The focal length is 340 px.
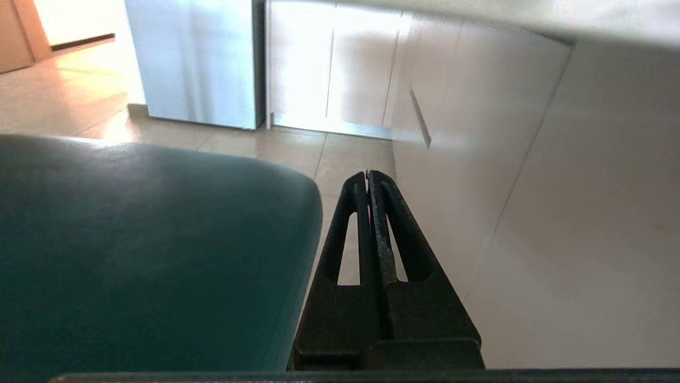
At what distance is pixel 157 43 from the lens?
1.742m

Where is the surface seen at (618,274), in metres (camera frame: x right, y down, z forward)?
(0.216, 0.065, 0.265)

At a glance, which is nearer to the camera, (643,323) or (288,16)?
(643,323)

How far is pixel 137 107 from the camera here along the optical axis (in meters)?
1.941

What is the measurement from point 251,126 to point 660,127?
1.901m

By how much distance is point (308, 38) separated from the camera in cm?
174.7

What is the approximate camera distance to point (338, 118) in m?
1.968

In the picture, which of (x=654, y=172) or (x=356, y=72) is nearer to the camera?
(x=654, y=172)

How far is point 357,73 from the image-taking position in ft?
5.943

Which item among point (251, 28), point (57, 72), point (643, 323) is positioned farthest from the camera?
point (57, 72)

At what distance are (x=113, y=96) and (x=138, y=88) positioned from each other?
0.339 meters

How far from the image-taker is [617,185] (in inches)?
10.91

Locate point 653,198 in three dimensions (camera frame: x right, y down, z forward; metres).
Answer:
(0.222, 0.004, 0.242)

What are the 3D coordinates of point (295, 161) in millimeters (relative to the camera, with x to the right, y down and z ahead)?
(-243, -157, 1710)

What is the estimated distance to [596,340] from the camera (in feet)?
0.909

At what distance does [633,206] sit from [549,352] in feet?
0.564

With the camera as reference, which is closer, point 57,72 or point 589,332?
point 589,332

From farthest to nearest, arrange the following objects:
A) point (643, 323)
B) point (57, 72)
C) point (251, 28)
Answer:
point (57, 72)
point (251, 28)
point (643, 323)

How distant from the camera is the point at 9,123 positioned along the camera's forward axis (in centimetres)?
165.2

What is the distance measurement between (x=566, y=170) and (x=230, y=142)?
168.4 cm

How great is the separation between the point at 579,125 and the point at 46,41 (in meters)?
3.295

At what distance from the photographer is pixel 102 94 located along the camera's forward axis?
2092 mm

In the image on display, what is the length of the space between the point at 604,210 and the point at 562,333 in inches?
4.91
